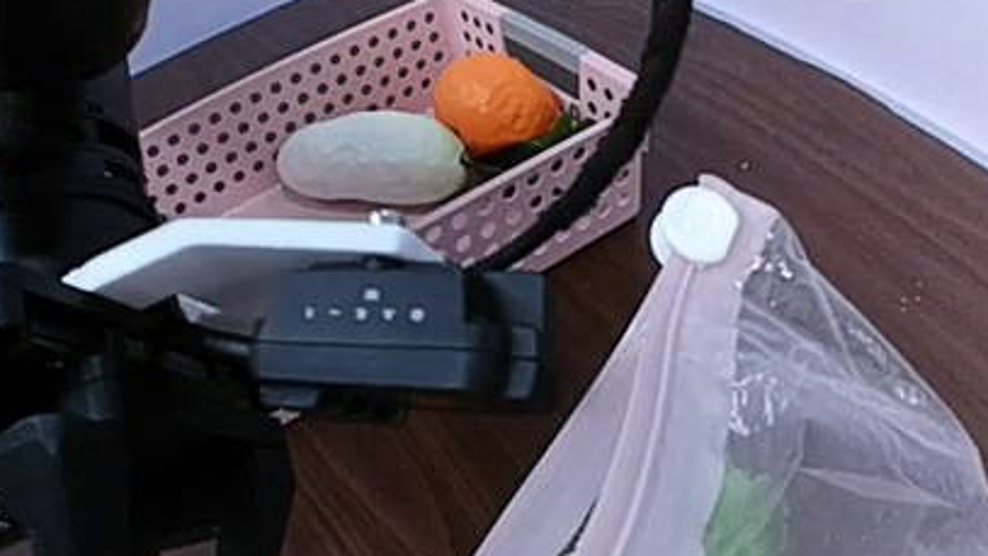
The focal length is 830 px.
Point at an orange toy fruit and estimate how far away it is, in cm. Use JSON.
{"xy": [494, 103], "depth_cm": 46.4}
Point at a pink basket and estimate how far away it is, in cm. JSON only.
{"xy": [212, 151], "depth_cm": 51.6}
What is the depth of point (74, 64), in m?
0.160
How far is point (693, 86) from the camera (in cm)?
55.2
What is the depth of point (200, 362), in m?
0.177
